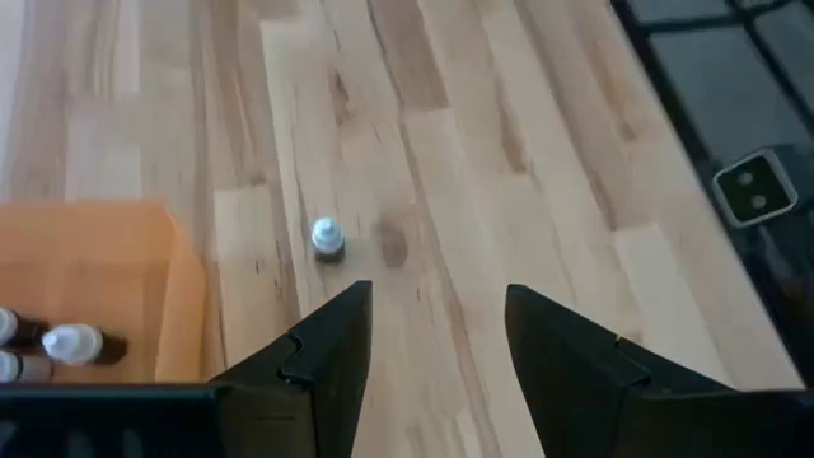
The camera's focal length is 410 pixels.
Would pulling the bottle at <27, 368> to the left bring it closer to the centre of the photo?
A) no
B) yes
A
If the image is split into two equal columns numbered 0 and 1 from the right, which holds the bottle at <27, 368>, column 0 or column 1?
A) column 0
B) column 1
B
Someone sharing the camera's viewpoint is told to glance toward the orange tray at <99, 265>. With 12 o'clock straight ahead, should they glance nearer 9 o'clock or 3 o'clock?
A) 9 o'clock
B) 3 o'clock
A
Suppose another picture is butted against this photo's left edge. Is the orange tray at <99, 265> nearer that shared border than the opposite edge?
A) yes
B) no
A
